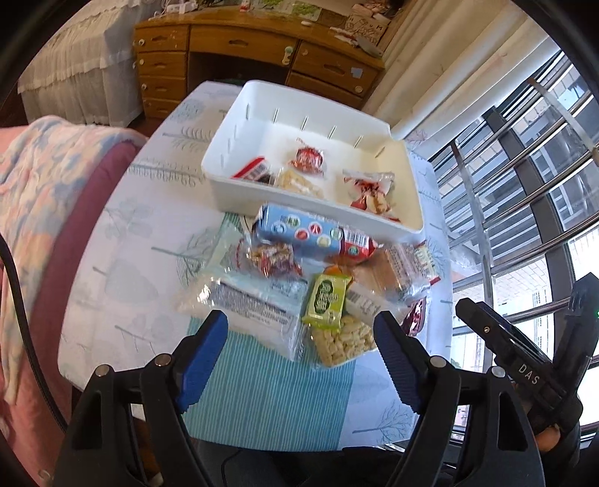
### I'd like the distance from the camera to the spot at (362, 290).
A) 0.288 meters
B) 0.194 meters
A)

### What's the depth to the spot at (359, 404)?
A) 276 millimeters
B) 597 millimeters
A)

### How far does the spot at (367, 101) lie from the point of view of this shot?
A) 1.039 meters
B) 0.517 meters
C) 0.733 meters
C)

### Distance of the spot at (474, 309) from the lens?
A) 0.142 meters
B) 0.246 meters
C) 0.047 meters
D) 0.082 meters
A)

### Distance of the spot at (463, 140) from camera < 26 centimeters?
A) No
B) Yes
A)

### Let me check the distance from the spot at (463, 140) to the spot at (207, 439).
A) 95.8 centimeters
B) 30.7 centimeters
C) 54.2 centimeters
A)

